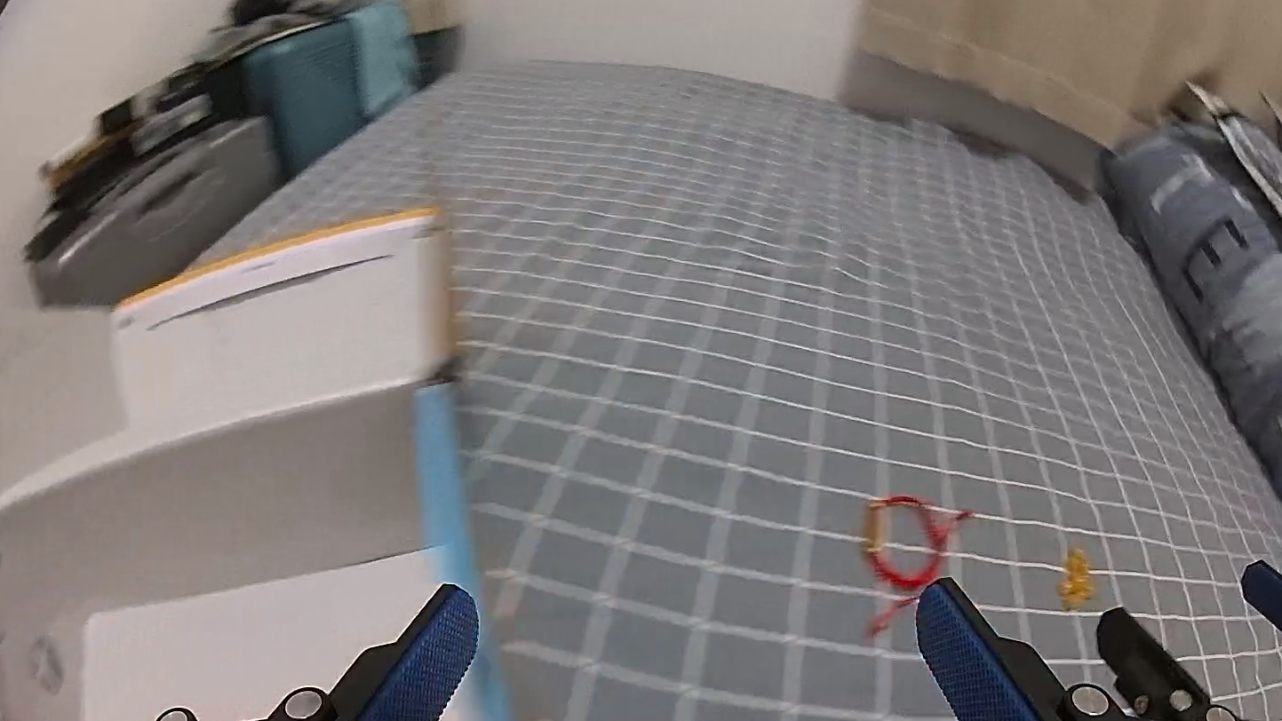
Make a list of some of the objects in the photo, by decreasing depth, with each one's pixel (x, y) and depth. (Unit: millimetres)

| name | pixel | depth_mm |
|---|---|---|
| teal storage box | [306, 82] | 588 |
| red string bracelet | [938, 533] | 329 |
| small gold figurine | [1076, 589] | 299 |

